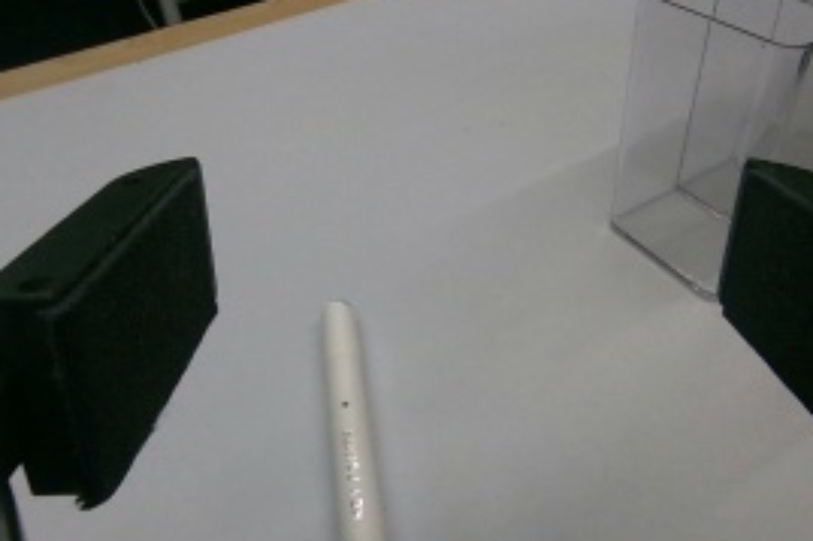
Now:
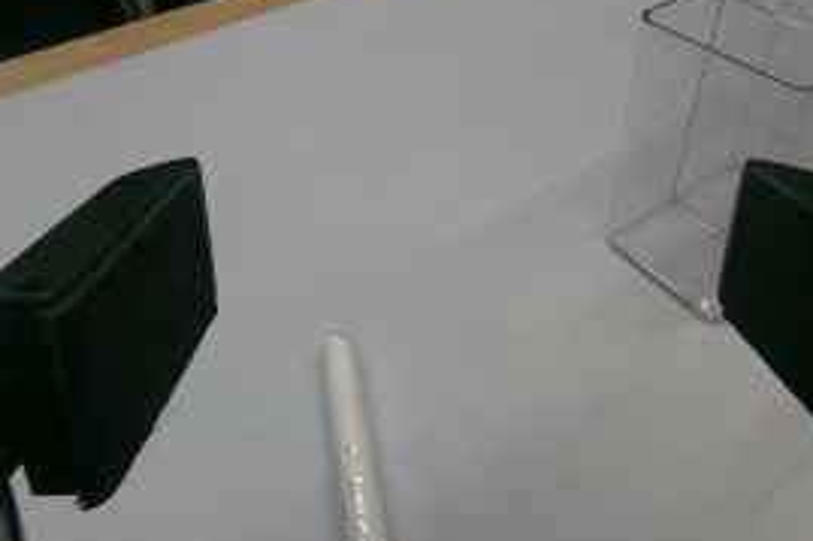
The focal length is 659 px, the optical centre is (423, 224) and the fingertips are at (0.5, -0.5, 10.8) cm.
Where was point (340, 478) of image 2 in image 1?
[334, 435]
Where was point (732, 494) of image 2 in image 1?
[727, 464]
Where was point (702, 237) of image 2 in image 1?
[706, 221]
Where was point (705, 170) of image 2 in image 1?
[708, 160]
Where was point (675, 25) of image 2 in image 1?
out of view
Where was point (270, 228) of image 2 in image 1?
[277, 211]
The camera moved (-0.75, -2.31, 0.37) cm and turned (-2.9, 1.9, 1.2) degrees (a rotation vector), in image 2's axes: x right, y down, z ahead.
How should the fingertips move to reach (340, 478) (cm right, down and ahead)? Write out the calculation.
Match in image 1: (334, 435)
Lens distortion: small
With the camera's turn undone = (334, 435) rotated by (2.9, -1.9, -1.2) degrees = (317, 402)
Parallax in y = 402 - 478 = -76 px
Pixels from centre = 402 - 224 = 178 px
Depth = (focal length * move down - pixels from centre * move ahead) / parallax = (659 * (-2.31) - 178 * 0.37) / (-76) = (-1522.29 - 65.86) / (-76) = -1588.15 / (-76) = 20.9 cm
Right of the camera = (x - centre x) * depth / focal length = (340 - 423) * 20.9 / 659 = -2.6 cm
Down from the camera = (y - centre y) * depth / focal length = (478 - 224) * 20.9 / 659 = 8.1 cm
From the fingertips = (right, down, depth) - fingertips = (-2.6, 8.1, 20.9) - (0.5, -0.5, 10.8) = (-3.1, 8.6, 10.1) cm
Is that point where the fingertips would close? no
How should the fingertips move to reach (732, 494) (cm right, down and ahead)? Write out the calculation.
Match in image 1: (727, 464)
Lens distortion: small
With the camera's turn undone = (727, 464) rotated by (2.9, -1.9, -1.2) degrees = (701, 418)
Parallax in y = 418 - 494 = -76 px
Pixels from centre = 418 - 224 = 194 px
Depth = (focal length * move down - pixels from centre * move ahead) / parallax = (659 * (-2.31) - 194 * 0.37) / (-76) = (-1522.29 - 71.78) / (-76) = -1594.07 / (-76) = 21.0 cm
Right of the camera ≈ 9.9 cm
Down from the camera ≈ 8.7 cm
From the fingertips = (right, down, depth) - fingertips = (9.9, 8.7, 21.0) - (0.5, -0.5, 10.8) = (9.4, 9.2, 10.2) cm
Is that point where the fingertips would close? no
